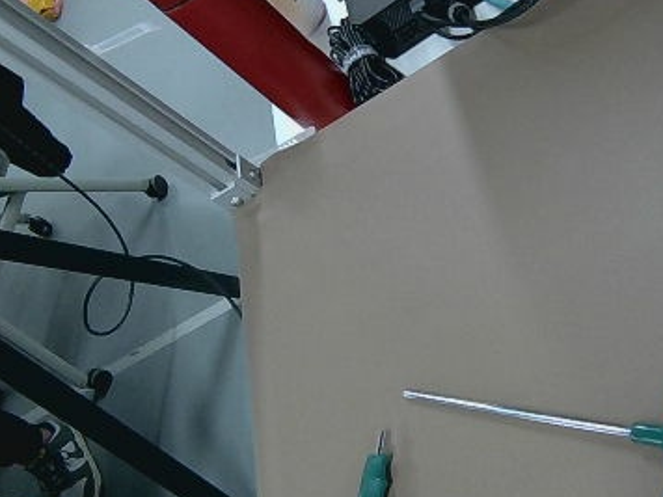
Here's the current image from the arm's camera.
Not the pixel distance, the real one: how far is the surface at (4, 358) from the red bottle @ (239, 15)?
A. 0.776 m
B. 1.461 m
A.
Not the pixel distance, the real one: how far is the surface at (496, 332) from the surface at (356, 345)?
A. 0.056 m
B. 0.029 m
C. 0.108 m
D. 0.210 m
C.
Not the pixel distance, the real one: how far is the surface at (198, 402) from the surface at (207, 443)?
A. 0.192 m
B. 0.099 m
B.
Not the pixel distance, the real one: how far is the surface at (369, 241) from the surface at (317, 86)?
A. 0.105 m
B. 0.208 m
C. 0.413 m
B.
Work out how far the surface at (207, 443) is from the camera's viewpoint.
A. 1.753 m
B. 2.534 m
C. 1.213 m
A.
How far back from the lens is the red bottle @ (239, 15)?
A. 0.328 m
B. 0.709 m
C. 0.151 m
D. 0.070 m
B.
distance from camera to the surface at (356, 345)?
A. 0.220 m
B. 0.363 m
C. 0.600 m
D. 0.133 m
C.
